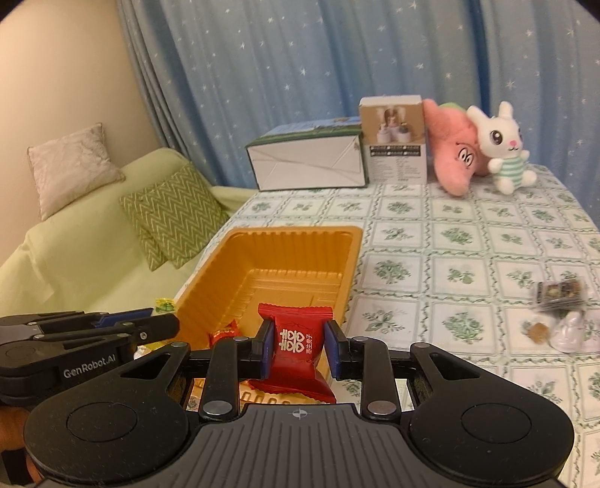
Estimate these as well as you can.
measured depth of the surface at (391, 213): 0.496 m
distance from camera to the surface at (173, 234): 1.139 m
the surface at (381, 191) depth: 0.571 m
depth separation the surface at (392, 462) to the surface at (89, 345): 0.064 m
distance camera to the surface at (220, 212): 1.292 m
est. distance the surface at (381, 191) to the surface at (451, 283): 0.293 m
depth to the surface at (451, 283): 0.340 m
